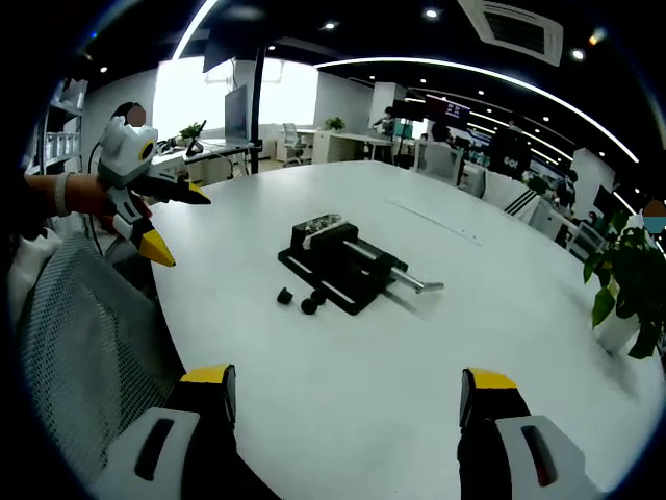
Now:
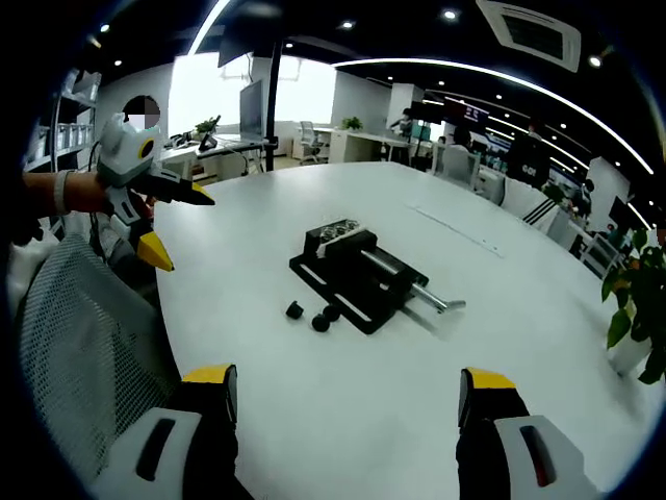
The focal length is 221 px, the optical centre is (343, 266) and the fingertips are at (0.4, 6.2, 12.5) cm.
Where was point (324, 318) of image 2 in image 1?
[312, 301]
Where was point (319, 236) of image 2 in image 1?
[305, 230]
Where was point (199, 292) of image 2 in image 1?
[196, 287]
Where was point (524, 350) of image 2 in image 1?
[507, 330]
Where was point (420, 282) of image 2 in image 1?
[400, 267]
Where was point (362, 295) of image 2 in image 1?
[346, 281]
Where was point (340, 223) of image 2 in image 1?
[324, 217]
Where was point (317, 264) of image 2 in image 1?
[304, 255]
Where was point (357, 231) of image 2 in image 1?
[339, 224]
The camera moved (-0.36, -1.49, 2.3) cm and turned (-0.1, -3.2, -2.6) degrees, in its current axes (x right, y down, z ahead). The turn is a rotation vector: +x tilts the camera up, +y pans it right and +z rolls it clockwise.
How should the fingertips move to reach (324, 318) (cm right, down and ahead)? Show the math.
In image 1: (312, 301)
Lens distortion: small
With the camera's turn undone = (312, 301) rotated by (0.1, 3.2, 2.6) degrees = (323, 299)
Disparity in y = 299 − 318 = -19 px
Pixels from centre = 299 − 266 = 33 px
Depth = (focal length × move down − pixels from centre × move ahead) ÷ disparity = (221 × (-1.49) − 33 × 2.3) ÷ (-19) = (-329.29 − 75.9) ÷ (-19) = -405.19 ÷ (-19) = 21.3 cm
Right of the camera ≈ -1.9 cm
Down from the camera ≈ 5.2 cm
From the fingertips = (right, down, depth) − fingertips = (-1.9, 5.2, 21.3) − (0.4, 6.2, 12.5) = (-2.3, -1.0, 8.8) cm
Would the fingertips close on that exact spot? no
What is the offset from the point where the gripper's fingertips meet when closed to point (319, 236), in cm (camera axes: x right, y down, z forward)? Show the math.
In image 1: (305, 230)
Lens distortion: small
With the camera's turn undone = (305, 230) rotated by (0.1, 3.2, 2.6) degrees = (319, 228)
Disparity in y = 228 − 236 = -8 px, too small to triangulate
Estimated depth ≈ 28.9 cm
Right of the camera = (x − centre x) × depth ÷ focal length = (319 − 343) × 28.9 ÷ 221 = -3.1 cm
Down from the camera = (y − centre y) × depth ÷ focal length = (236 − 266) × 28.9 ÷ 221 = -3.9 cm
From the fingertips = (right, down, depth) − fingertips = (-3.1, -3.9, 28.9) − (0.4, 6.2, 12.5) = (-3.5, -10.1, 16.4) cm
Would the fingertips close on that exact spot? no
